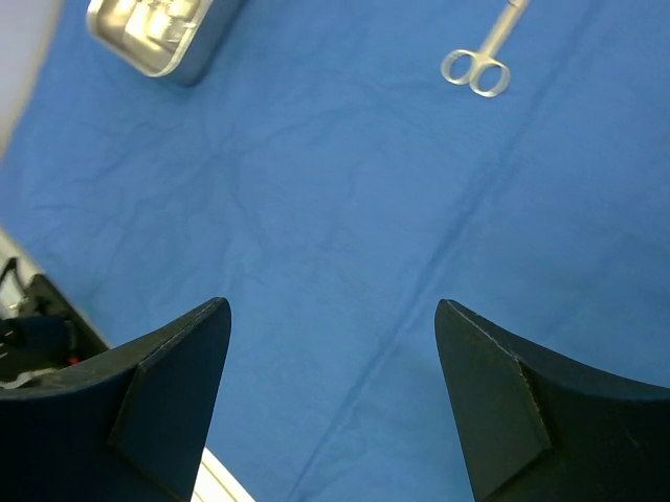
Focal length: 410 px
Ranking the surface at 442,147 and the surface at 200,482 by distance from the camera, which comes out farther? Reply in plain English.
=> I think the surface at 200,482.
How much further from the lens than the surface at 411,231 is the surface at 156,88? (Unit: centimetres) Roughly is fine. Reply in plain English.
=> About 13 cm.
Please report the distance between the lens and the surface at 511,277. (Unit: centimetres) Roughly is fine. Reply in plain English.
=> The surface at 511,277 sits about 30 cm away.
